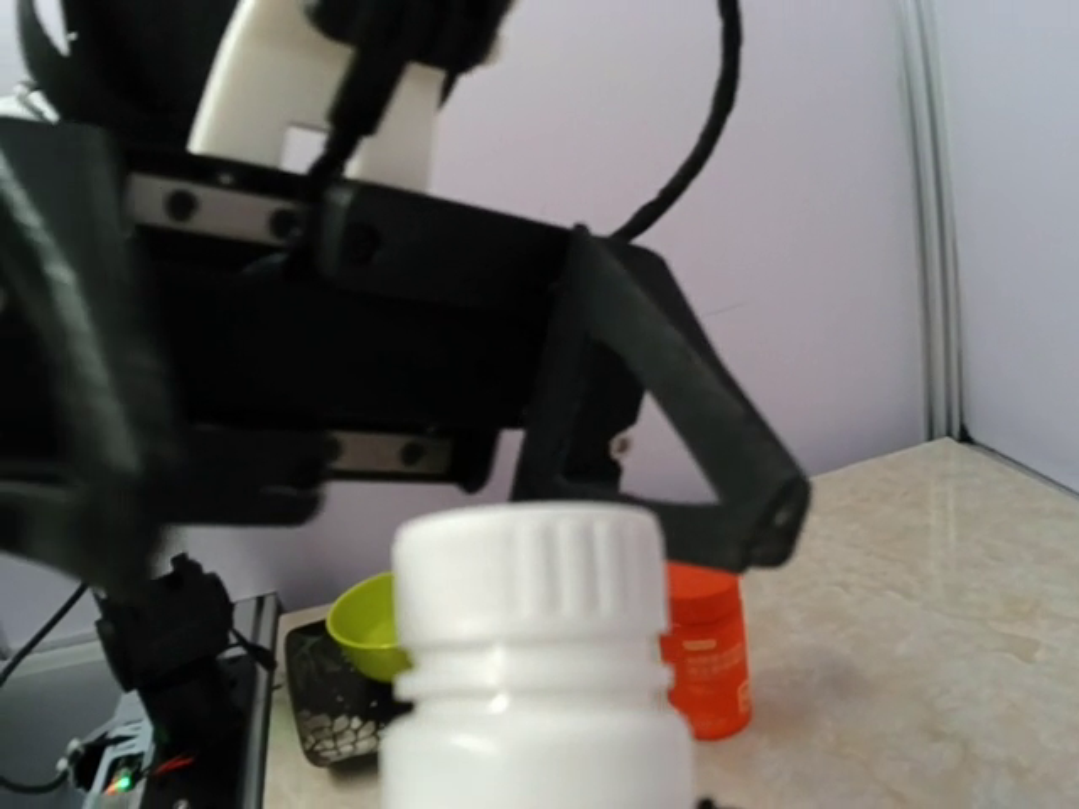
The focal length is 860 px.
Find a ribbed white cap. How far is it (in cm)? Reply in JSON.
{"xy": [518, 572], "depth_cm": 7.9}
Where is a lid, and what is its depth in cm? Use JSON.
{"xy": [702, 594], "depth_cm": 48.3}
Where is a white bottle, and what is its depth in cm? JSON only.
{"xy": [533, 605], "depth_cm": 7.7}
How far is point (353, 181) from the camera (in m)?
0.154
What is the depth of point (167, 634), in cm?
52.1
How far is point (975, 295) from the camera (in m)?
0.843
